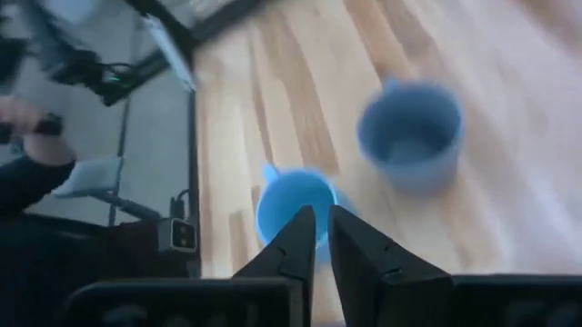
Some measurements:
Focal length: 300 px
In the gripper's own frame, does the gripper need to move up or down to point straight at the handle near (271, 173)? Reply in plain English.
In the tool frame, the vertical direction toward the handle near (271, 173) is down.
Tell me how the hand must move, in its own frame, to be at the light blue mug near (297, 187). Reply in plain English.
Move 0.2 in to the left, 3.1 in down and 7.7 in forward.
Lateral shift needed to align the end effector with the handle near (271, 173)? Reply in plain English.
Just about 1.3 in to the left.
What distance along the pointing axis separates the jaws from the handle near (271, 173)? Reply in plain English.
Still 8.1 in.
